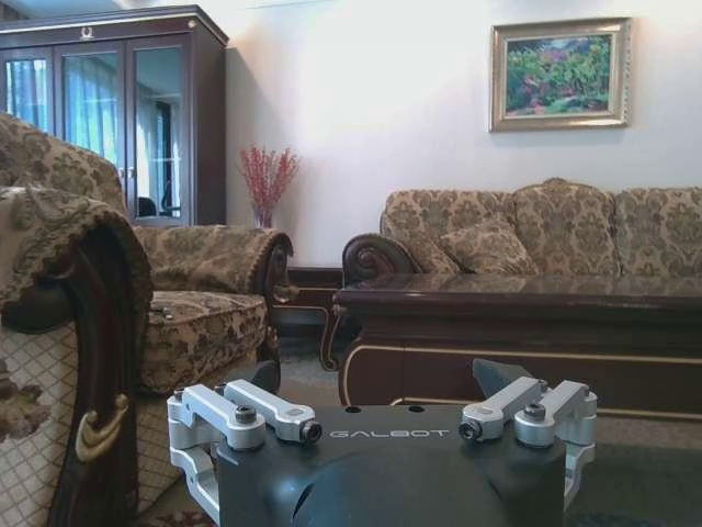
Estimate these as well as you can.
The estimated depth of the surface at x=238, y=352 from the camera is 3.7 ft.
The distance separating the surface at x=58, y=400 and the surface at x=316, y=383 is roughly 4.0 ft.
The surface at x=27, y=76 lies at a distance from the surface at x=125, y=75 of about 2.4 ft.
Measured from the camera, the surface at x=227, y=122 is 9.5 ft away.
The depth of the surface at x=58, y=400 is 2.2 ft.
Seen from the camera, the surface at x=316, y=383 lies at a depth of 6.0 ft.
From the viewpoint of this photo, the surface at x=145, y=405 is 2.8 ft away.
